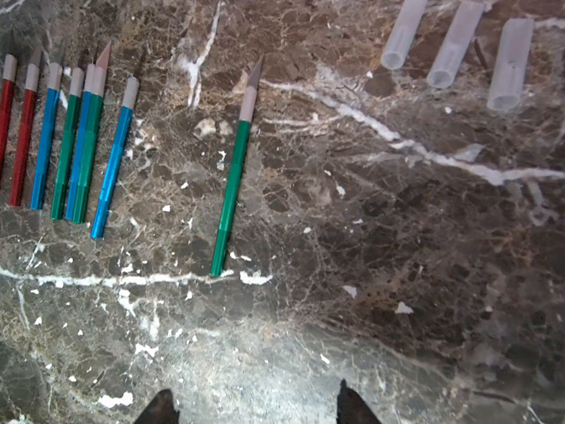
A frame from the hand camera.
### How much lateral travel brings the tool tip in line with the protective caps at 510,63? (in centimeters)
Right: 12.5cm

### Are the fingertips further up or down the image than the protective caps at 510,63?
Down

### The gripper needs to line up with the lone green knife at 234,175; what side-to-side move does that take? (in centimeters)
Left: 1.3cm

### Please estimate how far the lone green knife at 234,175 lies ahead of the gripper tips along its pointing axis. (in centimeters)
11.9cm

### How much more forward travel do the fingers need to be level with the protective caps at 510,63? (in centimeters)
9.7cm

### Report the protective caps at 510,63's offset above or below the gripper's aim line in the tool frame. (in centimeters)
Up: 10.0cm

